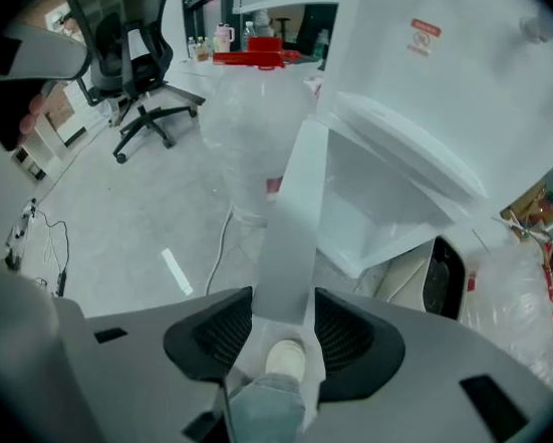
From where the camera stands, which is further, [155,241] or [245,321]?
[155,241]

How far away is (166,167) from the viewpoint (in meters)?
0.711

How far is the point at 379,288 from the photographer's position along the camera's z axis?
445 millimetres

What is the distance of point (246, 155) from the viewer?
28.4 centimetres

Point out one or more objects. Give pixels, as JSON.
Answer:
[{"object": "water dispenser", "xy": [445, 84]}, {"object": "open cabinet", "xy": [364, 219]}, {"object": "cabinet door", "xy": [299, 194]}]

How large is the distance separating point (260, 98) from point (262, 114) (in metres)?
0.026

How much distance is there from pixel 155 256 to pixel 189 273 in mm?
169

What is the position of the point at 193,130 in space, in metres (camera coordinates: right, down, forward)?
(-0.591, -0.633, 0.890)

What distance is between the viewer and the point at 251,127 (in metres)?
0.238

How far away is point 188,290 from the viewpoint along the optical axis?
44.6cm

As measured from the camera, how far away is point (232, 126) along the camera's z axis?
23.6cm

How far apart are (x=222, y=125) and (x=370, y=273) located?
63.0 cm

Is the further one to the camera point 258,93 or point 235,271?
point 235,271

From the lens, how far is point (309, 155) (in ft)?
0.527

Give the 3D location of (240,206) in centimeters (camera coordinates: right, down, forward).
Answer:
(-11.6, -4.8, 47.7)

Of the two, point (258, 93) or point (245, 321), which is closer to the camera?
point (245, 321)

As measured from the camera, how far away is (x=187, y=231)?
54.3 centimetres

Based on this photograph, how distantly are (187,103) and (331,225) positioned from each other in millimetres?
1749
